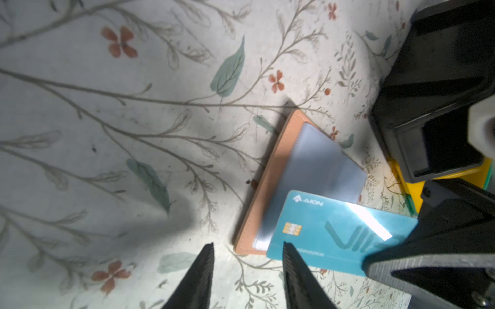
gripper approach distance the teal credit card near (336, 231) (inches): 0.6
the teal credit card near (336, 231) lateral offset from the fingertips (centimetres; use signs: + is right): +5.7
